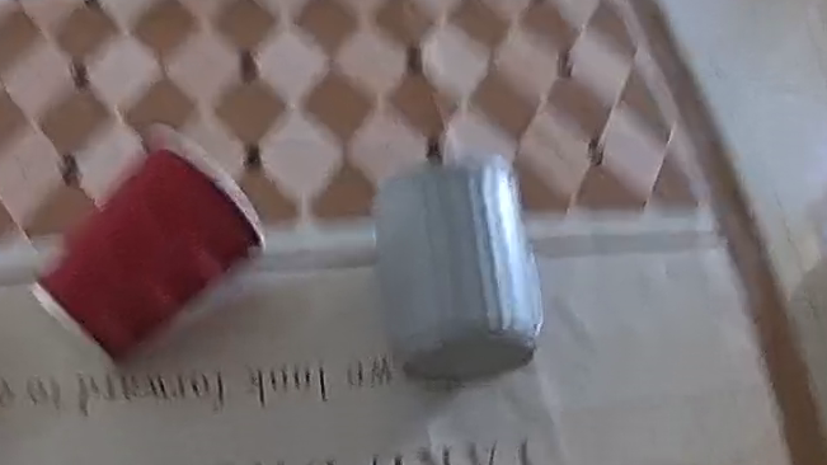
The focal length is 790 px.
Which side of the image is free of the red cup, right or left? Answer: Right
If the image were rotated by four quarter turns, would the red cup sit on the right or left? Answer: Left
